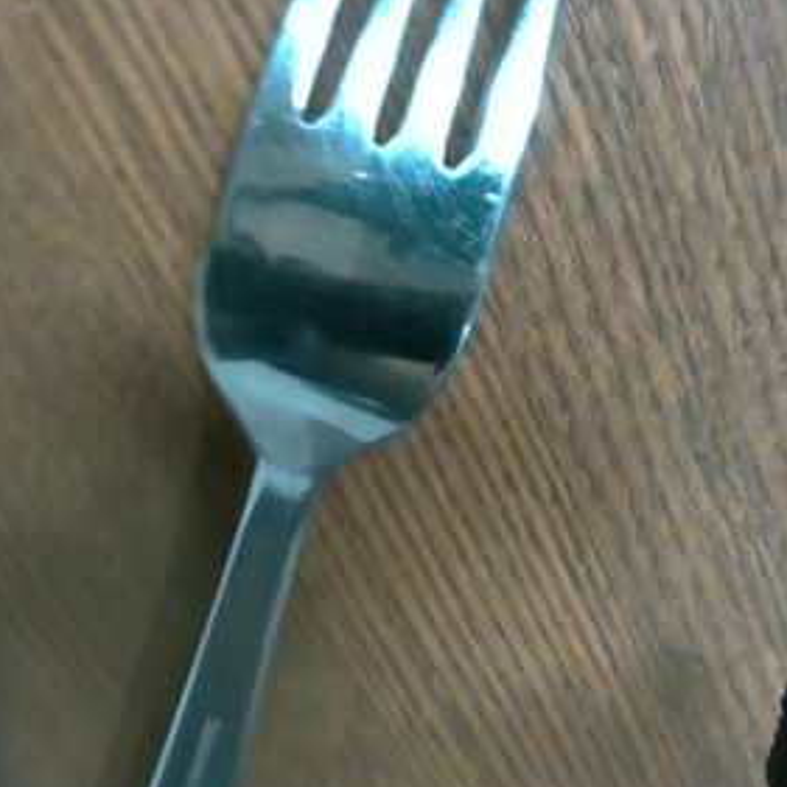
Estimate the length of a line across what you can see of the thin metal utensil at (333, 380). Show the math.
Real span ~ 2.3 cm
Endpoints: (203, 343), (424, 407)
Apparent span = sqrt((424 - 203)**2 + (407 - 343)**2) = 230 px
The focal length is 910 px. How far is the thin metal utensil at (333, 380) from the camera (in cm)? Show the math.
Depth = focal length * real span / apparent span = 910 * 2.3 / 230 = 9.1 cm
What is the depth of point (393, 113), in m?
0.09
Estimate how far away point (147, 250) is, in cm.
10.4
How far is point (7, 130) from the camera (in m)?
0.10
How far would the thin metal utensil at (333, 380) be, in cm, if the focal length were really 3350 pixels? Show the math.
Depth = focal length * real span / apparent span = 3350 * 2.3 / 230 = 33.5 cm
